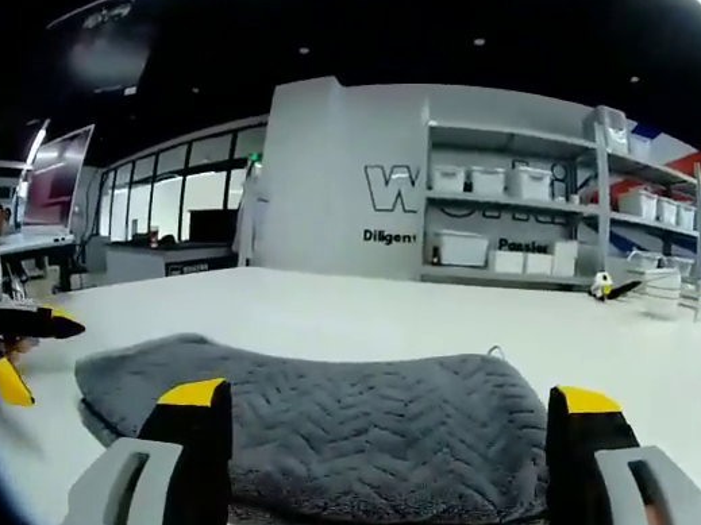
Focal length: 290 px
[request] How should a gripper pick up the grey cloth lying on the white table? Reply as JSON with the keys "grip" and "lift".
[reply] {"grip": "pinch a fold or an edge of the cloth", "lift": "raise it slowly so it does not slip or drag"}
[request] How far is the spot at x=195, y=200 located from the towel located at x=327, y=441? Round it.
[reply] 4.7 metres
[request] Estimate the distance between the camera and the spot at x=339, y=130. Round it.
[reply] 2.7 metres
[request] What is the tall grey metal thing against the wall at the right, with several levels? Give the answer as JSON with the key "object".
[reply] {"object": "shelf rack"}
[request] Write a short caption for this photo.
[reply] Robot gripper over a grey towel
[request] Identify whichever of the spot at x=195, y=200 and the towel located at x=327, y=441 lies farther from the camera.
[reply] The spot at x=195, y=200
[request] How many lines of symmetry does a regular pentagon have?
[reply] A regular pentagon has five lines of symmetry.
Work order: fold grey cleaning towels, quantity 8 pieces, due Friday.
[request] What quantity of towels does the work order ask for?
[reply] 8 pieces
